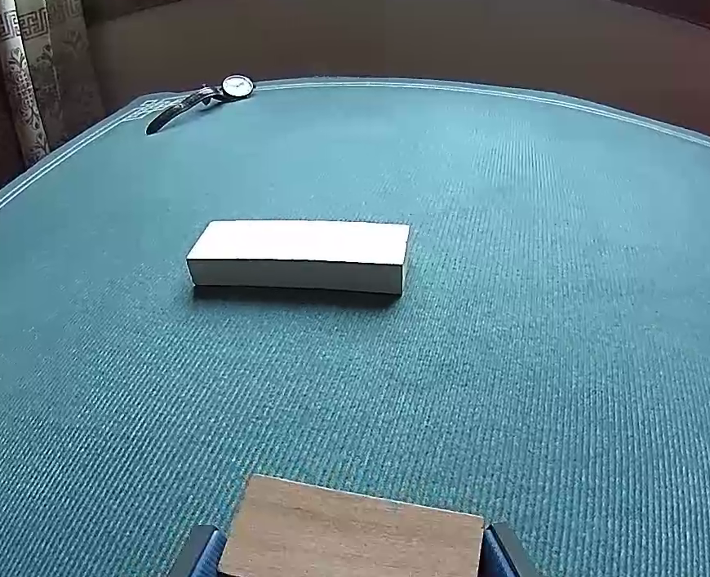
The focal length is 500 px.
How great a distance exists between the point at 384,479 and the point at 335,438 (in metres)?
0.021

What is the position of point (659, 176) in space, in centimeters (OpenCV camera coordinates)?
(21.7, -9.3, 31.2)

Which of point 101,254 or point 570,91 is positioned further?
point 570,91

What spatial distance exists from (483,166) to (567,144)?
96 mm

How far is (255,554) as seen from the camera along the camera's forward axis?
3.91 inches

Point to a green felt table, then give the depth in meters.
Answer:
(517,285), 0.203 meters

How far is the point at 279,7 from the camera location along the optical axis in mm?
643

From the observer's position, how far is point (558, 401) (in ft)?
0.505

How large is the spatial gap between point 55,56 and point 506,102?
2.361ft

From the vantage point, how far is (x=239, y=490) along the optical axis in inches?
5.21

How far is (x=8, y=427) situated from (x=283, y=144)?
0.262 meters

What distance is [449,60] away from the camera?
2.064 ft

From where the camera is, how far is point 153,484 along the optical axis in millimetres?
135

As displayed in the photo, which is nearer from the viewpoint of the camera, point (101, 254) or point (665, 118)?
point (101, 254)

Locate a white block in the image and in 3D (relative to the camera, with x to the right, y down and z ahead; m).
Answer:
(299, 256), at (-0.022, -0.013, 0.198)

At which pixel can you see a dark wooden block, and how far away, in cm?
(354, 550), 10.1 cm

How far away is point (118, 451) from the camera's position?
0.474 feet

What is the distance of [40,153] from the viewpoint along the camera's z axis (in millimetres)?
704

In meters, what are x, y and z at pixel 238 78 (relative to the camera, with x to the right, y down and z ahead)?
(-0.118, -0.224, 0.486)

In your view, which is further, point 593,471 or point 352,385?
point 352,385
